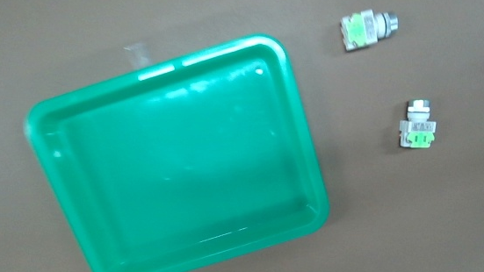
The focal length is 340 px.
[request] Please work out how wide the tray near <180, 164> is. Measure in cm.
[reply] About 32.5 cm.
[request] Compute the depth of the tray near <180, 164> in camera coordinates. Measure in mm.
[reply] About 456 mm.
